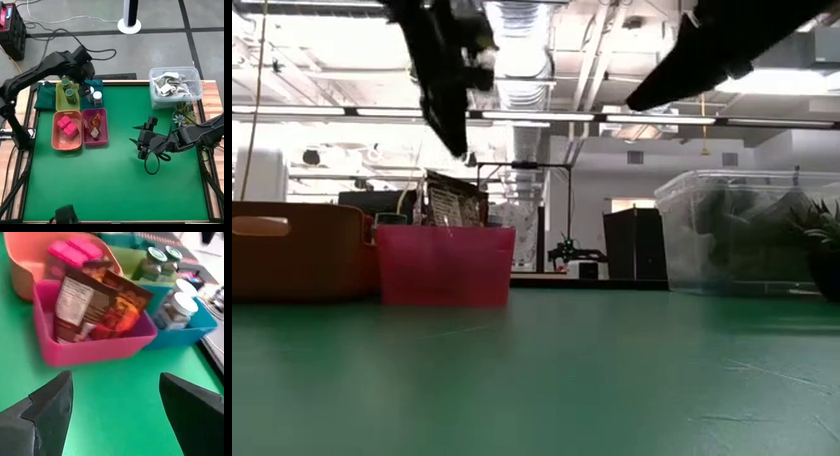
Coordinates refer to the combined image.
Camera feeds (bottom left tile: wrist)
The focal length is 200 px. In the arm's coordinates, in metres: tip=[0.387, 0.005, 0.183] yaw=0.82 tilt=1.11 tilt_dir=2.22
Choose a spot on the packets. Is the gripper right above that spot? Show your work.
Packets: at (97, 310)
Where the gripper would land: (58, 455)
Gap right in the image ~ 0.015 m
Gap up in the image ~ 0.173 m
Image right, in the arm's axes = (cos(yaw), sin(yaw)) = (cos(0.82), sin(0.82)) = (0.682, 0.731)
Image up, in the arm's axes = (-sin(yaw), cos(yaw)) = (-0.731, 0.682)
Move = gap right * image right + gap up * image up = 0.015 * (0.682, 0.731) + 0.173 * (-0.731, 0.682) = (-0.116, 0.129) m
Target = tip + move = (0.387, 0.005) + (-0.116, 0.129) = (0.271, 0.134) m
Distance to move = sqrt((-0.116)**2 + 0.129**2) = 0.173 m
Lined up (within 0.02 m)? 0.173 >= 0.02, so no
